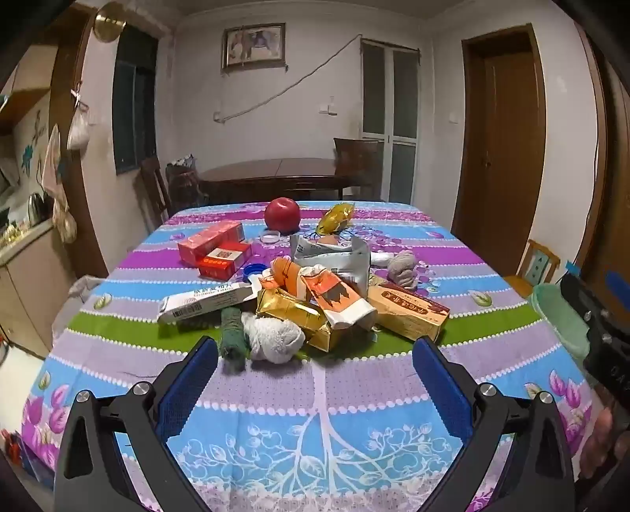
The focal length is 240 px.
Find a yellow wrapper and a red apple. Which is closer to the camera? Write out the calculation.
Yellow wrapper: pixel (276, 303), depth ≈ 25.4 cm
Red apple: pixel (283, 217), depth ≈ 47.9 cm
Depths: 25.4 < 47.9
Closer to the camera: yellow wrapper
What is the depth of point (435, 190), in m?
2.149
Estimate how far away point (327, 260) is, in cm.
31.3
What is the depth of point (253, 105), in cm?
177.6
